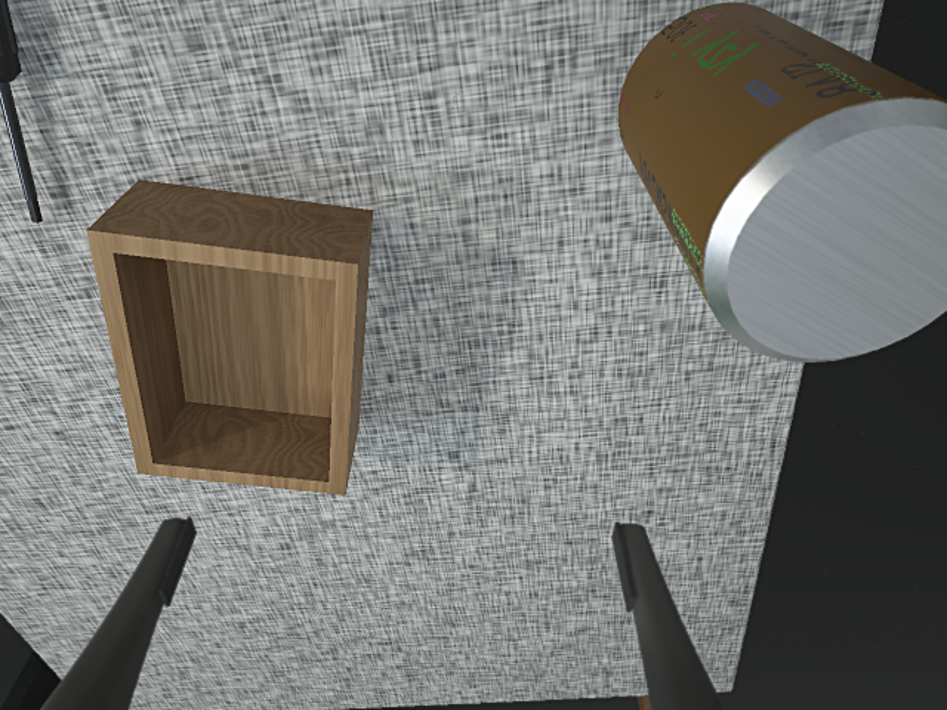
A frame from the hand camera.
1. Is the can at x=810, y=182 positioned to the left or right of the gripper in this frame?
Right, as far as I can tell.
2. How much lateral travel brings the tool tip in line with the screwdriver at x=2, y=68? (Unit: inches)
Best guess: 5.9 inches to the left.
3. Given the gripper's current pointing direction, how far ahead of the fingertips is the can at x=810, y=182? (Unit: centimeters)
Around 5.5 centimeters forward.
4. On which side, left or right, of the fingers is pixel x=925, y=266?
Right, I think.
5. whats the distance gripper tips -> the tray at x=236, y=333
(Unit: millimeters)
212 millimeters, roughly.
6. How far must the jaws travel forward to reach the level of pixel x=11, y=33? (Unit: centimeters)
17.2 centimeters along the approach axis.
